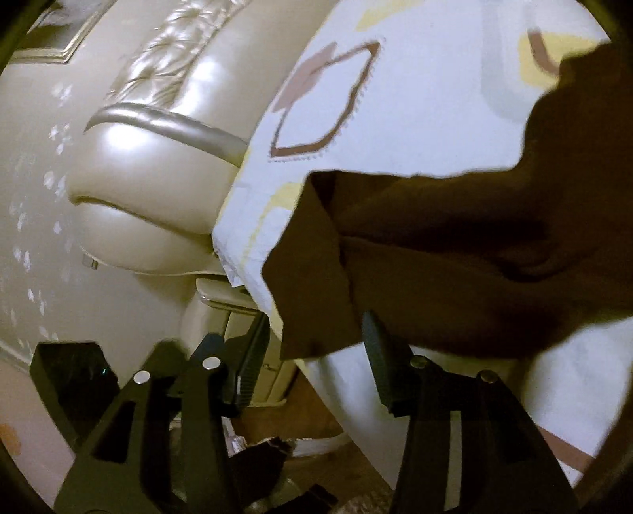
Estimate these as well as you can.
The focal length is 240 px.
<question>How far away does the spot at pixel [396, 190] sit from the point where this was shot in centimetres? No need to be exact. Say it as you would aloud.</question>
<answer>fourteen centimetres</answer>
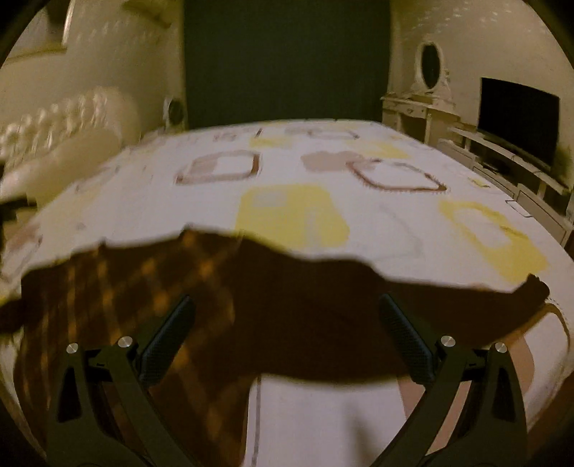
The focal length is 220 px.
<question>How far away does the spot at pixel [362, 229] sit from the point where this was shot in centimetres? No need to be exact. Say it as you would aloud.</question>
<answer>thirty-two centimetres</answer>
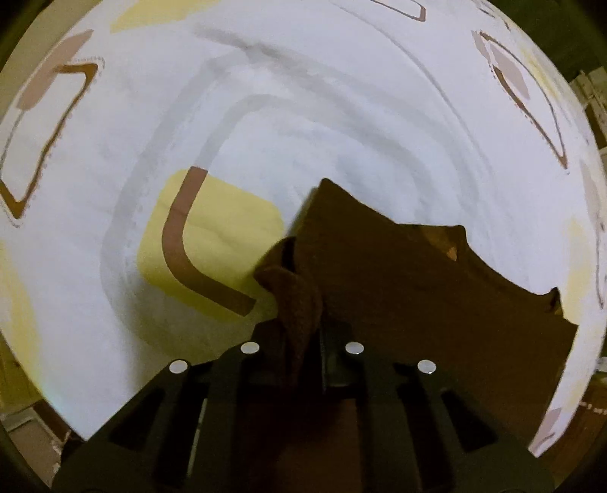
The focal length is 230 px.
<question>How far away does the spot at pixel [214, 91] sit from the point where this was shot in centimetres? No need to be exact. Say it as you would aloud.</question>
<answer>fourteen centimetres</answer>
